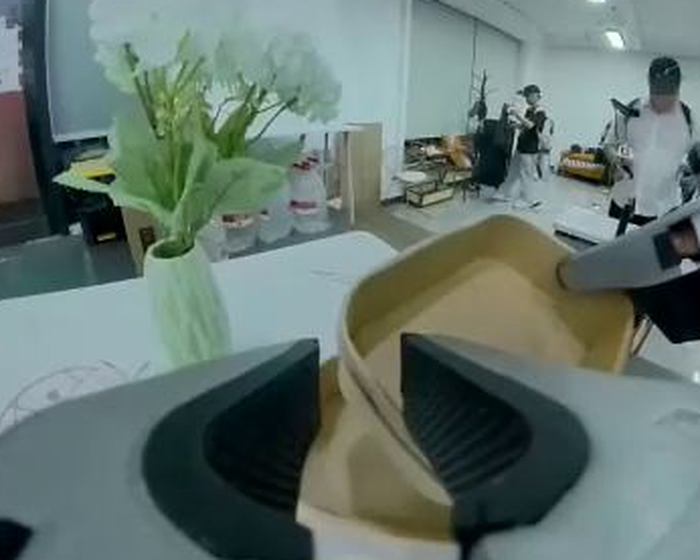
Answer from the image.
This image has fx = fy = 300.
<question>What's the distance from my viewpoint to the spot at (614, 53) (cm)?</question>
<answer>310.4 centimetres</answer>
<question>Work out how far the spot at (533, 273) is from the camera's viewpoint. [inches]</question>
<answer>8.0 inches</answer>
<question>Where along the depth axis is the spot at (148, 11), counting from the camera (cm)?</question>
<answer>7.4 centimetres</answer>
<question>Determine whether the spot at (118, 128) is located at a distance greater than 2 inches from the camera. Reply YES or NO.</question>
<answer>YES</answer>
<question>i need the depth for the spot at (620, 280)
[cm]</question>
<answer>14.3 centimetres</answer>
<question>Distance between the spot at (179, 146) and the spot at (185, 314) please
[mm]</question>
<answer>111 millimetres</answer>
